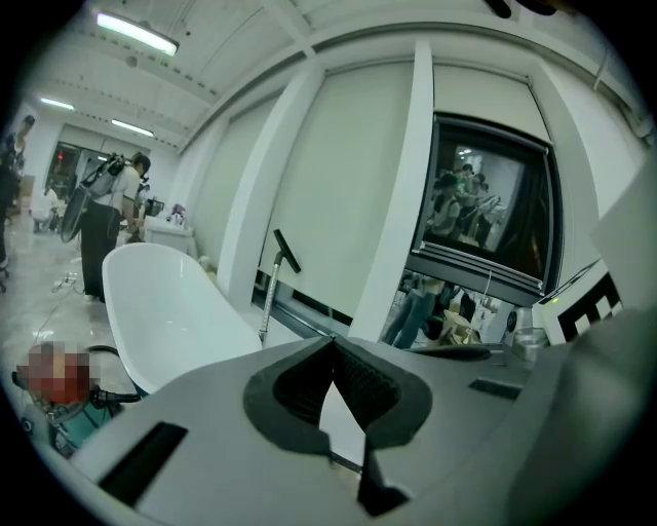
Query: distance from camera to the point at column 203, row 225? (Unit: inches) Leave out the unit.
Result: 60.8
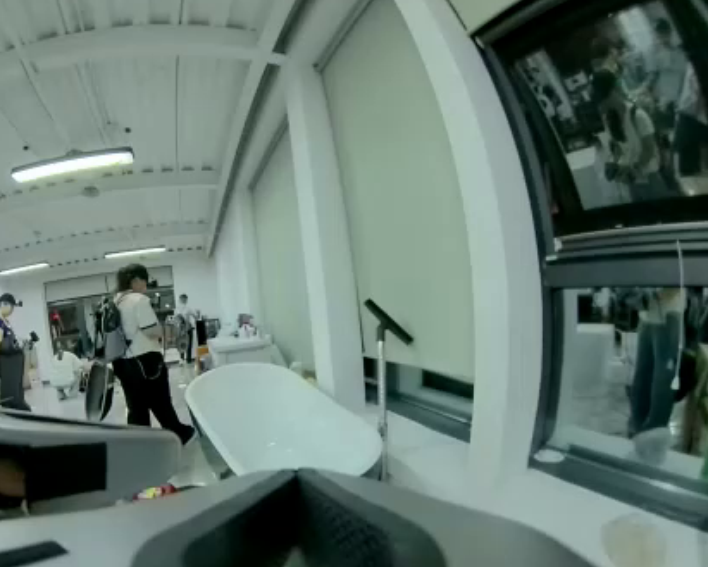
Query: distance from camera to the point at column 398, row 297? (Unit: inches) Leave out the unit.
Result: 45.6
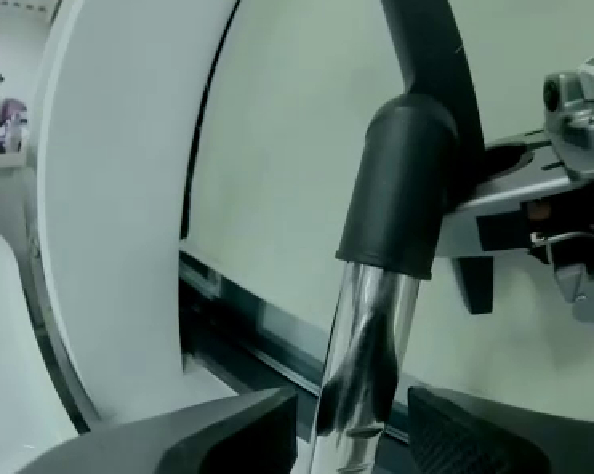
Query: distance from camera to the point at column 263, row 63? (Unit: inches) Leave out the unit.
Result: 10.5
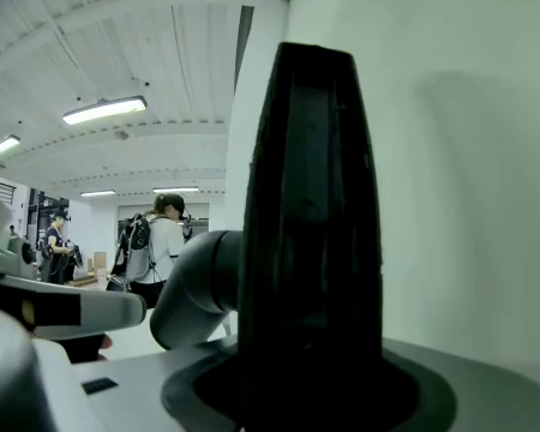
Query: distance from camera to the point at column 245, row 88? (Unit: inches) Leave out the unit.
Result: 25.0
